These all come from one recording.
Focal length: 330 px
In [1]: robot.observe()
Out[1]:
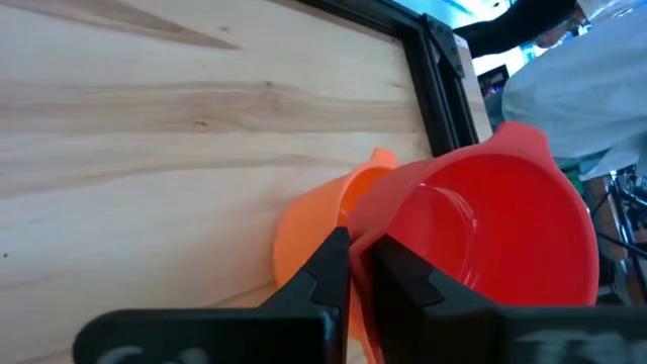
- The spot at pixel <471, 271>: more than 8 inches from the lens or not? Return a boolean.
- false
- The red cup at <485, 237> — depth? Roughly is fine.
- Its depth is about 5 inches.
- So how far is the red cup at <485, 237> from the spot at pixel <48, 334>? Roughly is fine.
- Close to 6 inches.
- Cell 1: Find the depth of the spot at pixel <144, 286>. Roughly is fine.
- Around 5 inches.
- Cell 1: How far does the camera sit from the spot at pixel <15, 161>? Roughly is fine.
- It's 4 inches away.
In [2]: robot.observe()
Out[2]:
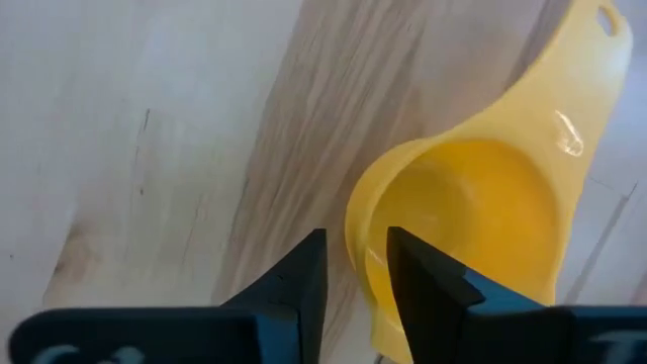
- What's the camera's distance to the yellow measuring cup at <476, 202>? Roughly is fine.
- Approximately 6 inches.
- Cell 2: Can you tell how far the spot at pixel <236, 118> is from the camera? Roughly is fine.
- 6 inches from the camera.
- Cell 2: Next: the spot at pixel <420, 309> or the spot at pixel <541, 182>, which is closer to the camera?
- That would be the spot at pixel <420, 309>.
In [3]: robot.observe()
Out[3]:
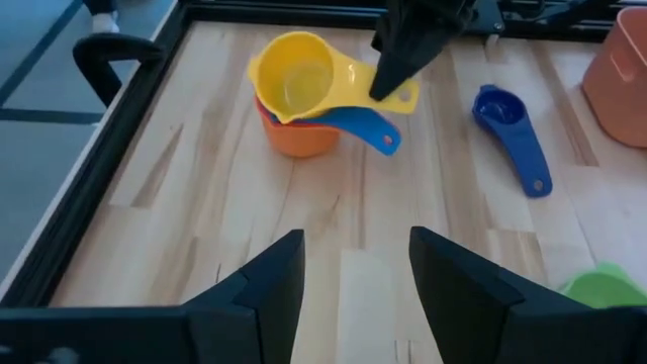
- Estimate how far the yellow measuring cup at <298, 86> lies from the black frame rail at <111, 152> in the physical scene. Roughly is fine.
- Approximately 8 inches.
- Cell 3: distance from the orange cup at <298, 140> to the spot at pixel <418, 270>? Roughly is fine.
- It's about 9 inches.
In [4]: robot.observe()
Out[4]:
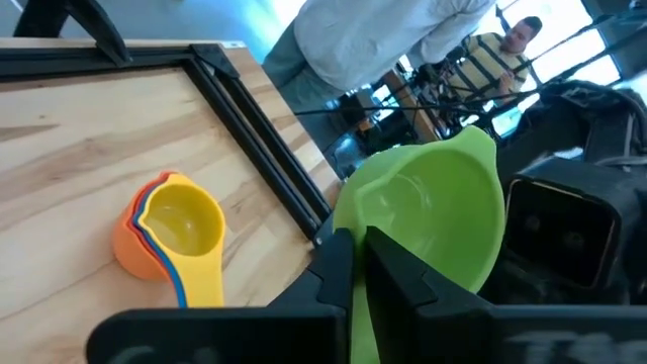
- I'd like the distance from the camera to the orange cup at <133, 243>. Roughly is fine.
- The depth is 10 inches.
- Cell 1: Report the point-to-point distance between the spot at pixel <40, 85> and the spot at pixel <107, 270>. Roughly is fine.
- Somewhere around 3 inches.
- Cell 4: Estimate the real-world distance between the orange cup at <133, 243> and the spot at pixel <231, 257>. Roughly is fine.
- roughly 5 inches
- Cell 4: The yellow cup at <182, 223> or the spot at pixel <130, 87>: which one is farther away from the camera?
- the spot at pixel <130, 87>
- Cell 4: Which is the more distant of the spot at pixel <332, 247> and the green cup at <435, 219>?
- I'd go with the green cup at <435, 219>.
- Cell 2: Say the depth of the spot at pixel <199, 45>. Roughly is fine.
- That's 5 inches.
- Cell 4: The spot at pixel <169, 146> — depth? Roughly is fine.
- 15 inches, roughly.
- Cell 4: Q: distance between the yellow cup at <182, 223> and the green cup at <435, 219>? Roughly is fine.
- Close to 9 inches.
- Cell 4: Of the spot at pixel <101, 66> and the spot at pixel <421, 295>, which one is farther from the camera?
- That would be the spot at pixel <101, 66>.
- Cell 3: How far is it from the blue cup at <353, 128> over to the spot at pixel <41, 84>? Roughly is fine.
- Best guess: 75 inches.
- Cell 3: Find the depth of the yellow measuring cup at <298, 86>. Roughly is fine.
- It's about 12 inches away.
